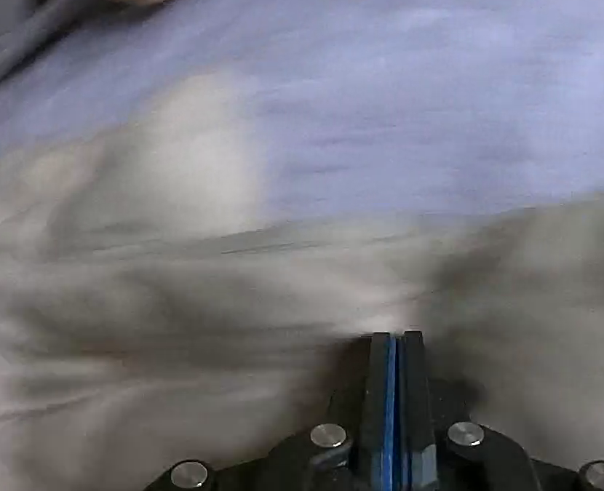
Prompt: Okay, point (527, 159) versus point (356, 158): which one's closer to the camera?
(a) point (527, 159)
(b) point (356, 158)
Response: a

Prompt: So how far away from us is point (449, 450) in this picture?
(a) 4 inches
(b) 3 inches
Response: b

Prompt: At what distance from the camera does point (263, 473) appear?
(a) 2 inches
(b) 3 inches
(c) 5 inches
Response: b

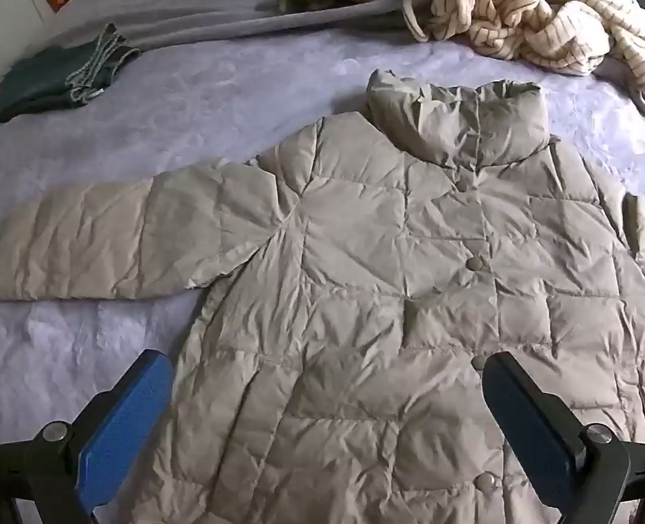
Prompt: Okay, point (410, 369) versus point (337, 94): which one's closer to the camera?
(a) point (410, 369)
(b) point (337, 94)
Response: a

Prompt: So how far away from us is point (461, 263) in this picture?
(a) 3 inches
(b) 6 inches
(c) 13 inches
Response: c

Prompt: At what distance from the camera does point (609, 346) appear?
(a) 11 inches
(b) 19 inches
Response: a

